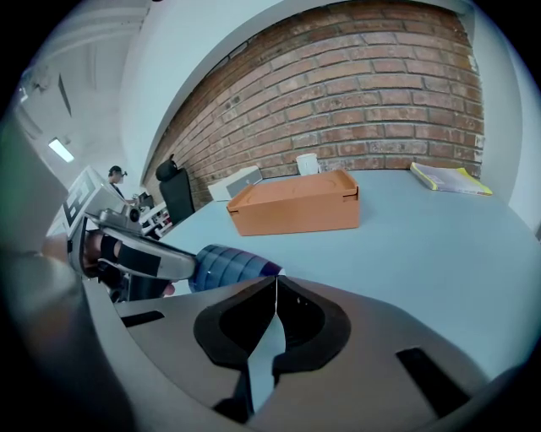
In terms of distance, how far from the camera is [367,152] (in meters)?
0.386

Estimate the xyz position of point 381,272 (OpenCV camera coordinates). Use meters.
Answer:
(0.138, 0.075, 0.128)

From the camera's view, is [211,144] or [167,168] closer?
[211,144]

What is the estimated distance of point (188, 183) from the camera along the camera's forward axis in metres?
0.872

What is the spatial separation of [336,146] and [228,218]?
480mm

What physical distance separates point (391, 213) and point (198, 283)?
0.332m

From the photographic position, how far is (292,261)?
192 mm

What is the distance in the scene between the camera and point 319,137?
17.49 inches

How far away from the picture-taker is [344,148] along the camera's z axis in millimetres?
423

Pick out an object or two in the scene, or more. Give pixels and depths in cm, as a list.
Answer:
- cup (228, 265): 12.1 cm

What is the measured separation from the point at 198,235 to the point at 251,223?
220 millimetres

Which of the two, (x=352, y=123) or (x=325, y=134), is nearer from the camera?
(x=352, y=123)

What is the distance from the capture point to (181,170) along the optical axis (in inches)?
34.25

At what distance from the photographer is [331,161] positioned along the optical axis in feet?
1.558

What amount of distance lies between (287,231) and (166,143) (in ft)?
5.260

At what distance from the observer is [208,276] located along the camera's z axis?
0.121 metres

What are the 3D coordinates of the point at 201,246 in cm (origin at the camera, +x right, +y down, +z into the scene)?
(-19.1, 8.3, 30.1)

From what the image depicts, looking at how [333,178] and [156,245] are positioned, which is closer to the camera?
[156,245]
